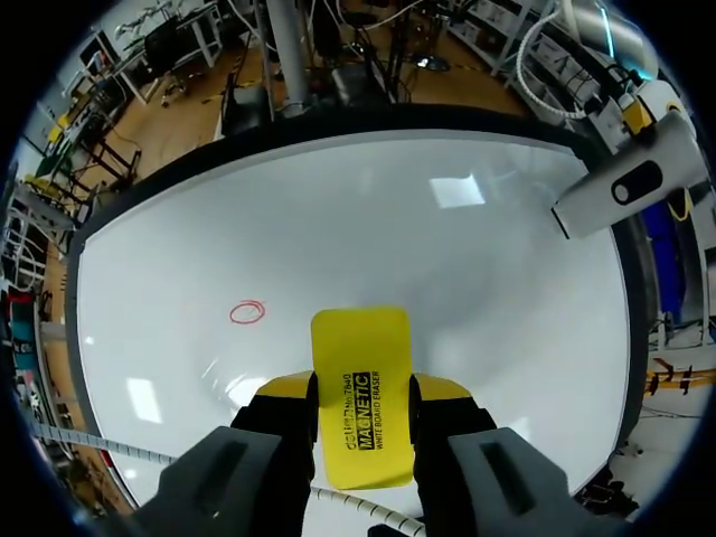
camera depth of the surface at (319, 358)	0.100 meters
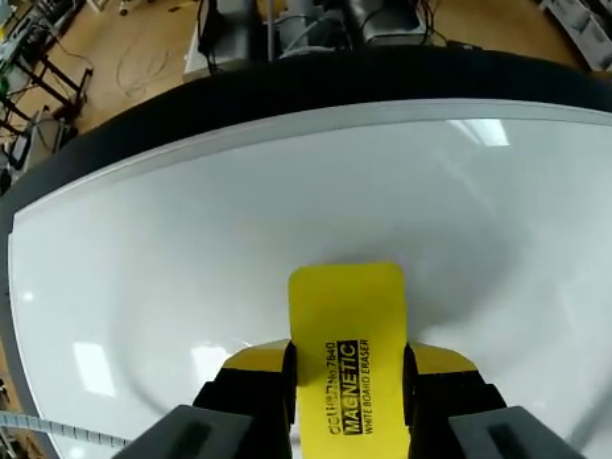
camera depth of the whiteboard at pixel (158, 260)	0.157 meters
